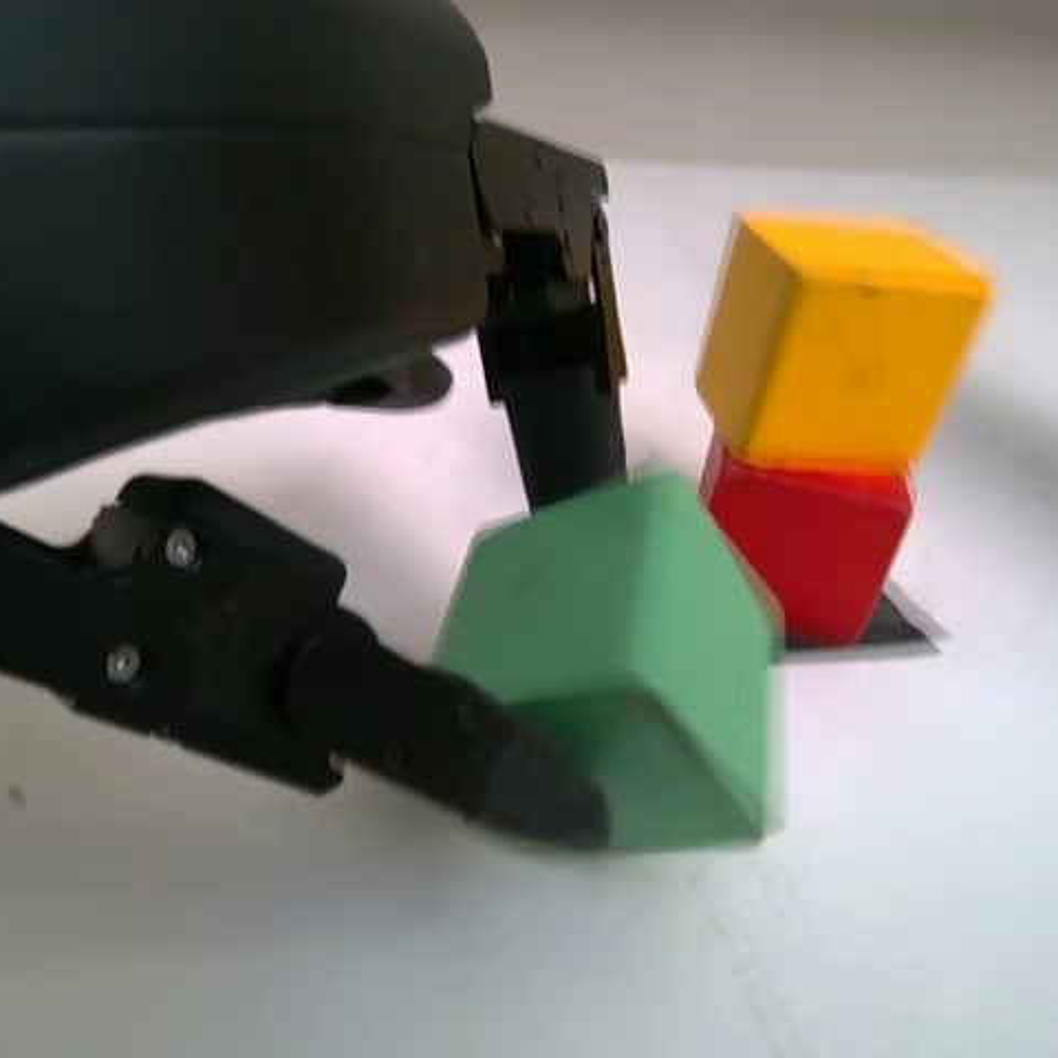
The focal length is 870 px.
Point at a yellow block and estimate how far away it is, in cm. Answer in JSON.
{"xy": [847, 318], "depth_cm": 19.3}
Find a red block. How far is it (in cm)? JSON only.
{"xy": [818, 534], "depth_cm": 22.2}
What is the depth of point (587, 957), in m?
0.158
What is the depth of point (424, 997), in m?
0.151
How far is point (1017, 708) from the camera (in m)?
0.216
